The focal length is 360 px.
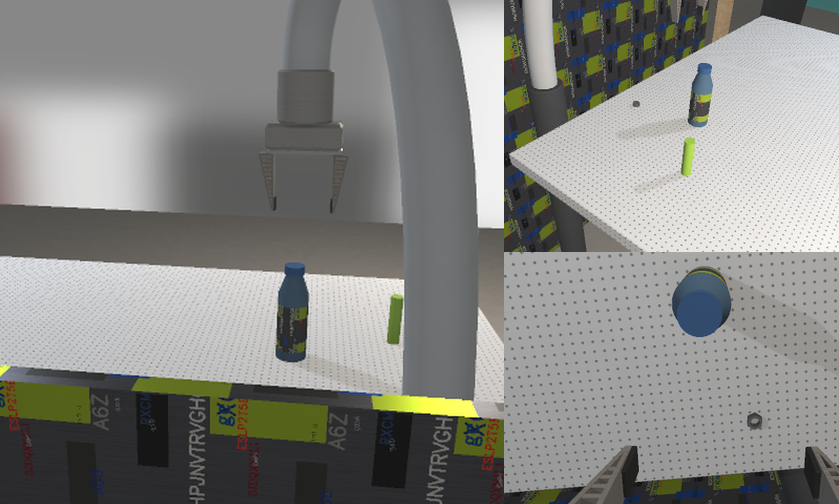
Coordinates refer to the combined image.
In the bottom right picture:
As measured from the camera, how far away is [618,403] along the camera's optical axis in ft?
1.397

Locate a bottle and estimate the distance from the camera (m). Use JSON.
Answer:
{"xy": [702, 303], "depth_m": 0.231}

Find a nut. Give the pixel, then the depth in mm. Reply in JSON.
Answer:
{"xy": [755, 425], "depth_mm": 413}

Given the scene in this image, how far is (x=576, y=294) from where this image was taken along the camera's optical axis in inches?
15.21

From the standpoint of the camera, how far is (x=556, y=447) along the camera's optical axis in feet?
1.491

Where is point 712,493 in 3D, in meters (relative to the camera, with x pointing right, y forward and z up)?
(0.098, 0.858, -0.267)

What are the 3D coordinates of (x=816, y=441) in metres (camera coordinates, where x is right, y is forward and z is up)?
(0.171, 0.417, -0.075)

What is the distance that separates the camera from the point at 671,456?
44.3 centimetres

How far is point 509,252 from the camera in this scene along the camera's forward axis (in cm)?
37.9

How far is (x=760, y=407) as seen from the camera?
0.409 metres

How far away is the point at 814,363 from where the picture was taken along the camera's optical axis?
0.384m

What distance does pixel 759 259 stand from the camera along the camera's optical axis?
1.153ft
